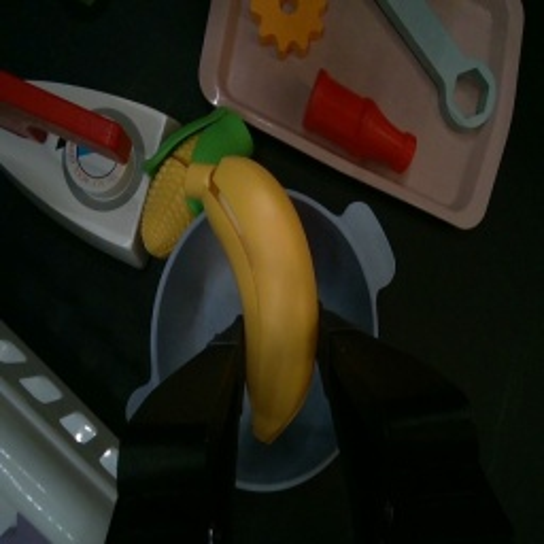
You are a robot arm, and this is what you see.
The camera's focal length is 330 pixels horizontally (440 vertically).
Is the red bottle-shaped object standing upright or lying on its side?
Lying on its side

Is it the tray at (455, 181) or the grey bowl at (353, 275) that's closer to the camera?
the grey bowl

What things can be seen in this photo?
Banana, bowl, toy corn, toy iron, tray, wrench, gear, red bottle-shaped object, white slotted container

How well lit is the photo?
It is dimly lit, with a very dark background.

